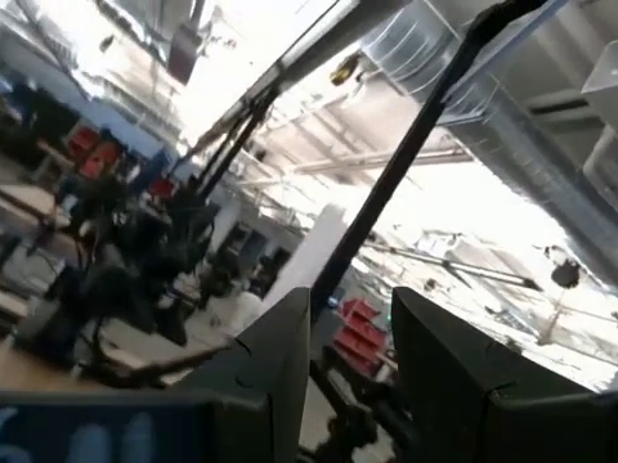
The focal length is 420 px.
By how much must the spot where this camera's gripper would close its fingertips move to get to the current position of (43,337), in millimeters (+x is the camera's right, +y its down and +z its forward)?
(-443, 152, 569)

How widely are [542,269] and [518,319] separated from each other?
2.882 feet

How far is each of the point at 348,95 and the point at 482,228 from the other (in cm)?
197.5

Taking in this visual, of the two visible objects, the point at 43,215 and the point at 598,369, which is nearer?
the point at 43,215

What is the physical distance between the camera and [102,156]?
5.134m

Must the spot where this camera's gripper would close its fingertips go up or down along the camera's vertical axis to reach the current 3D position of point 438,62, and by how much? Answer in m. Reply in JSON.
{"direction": "up", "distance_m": 1.066}

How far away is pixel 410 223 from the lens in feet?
17.232

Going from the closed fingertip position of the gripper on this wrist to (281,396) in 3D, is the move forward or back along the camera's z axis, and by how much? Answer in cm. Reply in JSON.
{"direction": "back", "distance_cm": 4.5}

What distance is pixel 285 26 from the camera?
139.28 inches

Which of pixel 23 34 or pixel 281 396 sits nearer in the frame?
pixel 281 396

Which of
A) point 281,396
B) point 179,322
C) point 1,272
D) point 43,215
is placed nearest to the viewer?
point 281,396

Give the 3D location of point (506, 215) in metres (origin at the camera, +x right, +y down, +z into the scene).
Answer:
(1.860, -0.151, 3.865)

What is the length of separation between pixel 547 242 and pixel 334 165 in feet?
8.671

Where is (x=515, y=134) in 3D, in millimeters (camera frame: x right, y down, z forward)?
(1360, -639, 2701)

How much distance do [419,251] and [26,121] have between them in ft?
16.842

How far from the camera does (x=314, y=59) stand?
2.666 metres

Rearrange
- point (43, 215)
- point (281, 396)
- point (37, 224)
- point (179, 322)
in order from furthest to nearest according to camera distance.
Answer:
point (43, 215) → point (37, 224) → point (179, 322) → point (281, 396)

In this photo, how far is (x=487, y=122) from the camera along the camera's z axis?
8.724 feet

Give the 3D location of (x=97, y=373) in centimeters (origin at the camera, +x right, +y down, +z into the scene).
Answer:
(-36.1, 24.3, 71.3)

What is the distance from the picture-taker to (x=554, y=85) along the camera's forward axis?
271.8cm

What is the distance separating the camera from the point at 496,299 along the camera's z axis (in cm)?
501.5

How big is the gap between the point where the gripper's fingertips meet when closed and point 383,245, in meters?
5.657

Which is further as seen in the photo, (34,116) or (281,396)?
(34,116)

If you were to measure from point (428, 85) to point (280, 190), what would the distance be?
3.377 m

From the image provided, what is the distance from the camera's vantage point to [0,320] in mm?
674

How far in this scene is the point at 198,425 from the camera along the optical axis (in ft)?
0.118

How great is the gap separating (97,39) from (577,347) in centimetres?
666.2
